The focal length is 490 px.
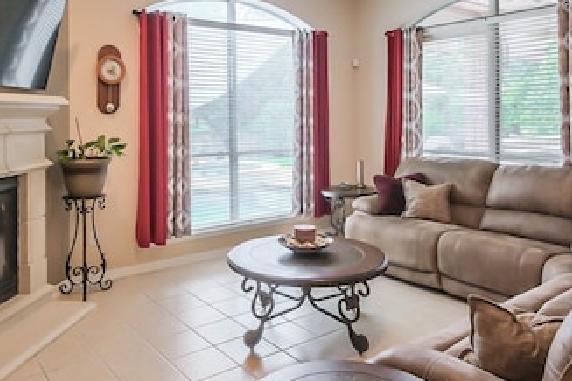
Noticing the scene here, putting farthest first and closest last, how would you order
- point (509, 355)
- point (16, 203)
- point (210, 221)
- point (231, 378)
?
point (210, 221) > point (16, 203) > point (231, 378) > point (509, 355)

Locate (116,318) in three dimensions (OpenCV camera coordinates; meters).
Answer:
(-1.18, 0.86, 3.49)

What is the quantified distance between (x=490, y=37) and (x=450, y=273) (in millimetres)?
2225

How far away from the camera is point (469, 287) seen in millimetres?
3786

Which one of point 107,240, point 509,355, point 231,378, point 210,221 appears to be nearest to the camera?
point 509,355

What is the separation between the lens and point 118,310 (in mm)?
3634

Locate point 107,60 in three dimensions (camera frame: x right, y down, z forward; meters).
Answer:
(-1.48, -1.09, 3.86)

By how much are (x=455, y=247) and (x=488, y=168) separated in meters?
0.96

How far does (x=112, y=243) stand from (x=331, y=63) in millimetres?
3091

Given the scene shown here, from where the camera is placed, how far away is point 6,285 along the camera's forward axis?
3.26m

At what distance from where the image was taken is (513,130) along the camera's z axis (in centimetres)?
443

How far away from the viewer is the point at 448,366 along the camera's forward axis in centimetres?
166

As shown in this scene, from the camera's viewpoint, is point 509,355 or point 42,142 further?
point 42,142

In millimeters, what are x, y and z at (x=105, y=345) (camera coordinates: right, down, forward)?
(-1118, 929, 3127)

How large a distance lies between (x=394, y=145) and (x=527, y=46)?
162cm

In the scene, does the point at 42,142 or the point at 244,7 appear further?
the point at 244,7

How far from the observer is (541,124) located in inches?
166

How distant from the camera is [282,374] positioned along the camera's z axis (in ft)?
5.51

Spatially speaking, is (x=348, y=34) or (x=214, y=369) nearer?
(x=214, y=369)

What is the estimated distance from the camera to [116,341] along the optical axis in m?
3.18

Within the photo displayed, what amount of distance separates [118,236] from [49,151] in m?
0.98

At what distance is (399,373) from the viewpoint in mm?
1668

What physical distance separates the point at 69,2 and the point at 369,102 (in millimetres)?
3381
